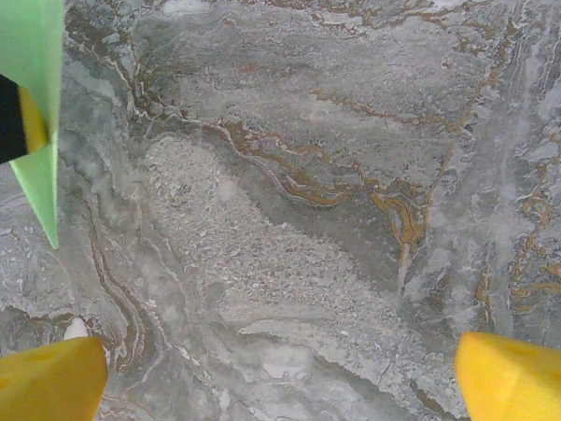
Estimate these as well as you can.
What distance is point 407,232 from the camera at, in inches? Around 6.4 inches.
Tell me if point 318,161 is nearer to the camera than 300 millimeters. yes
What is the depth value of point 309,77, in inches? I'd estimate 7.7 inches.
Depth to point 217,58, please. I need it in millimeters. That's 222 millimeters.
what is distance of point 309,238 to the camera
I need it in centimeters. 17.7 centimeters or so.
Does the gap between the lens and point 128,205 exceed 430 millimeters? no
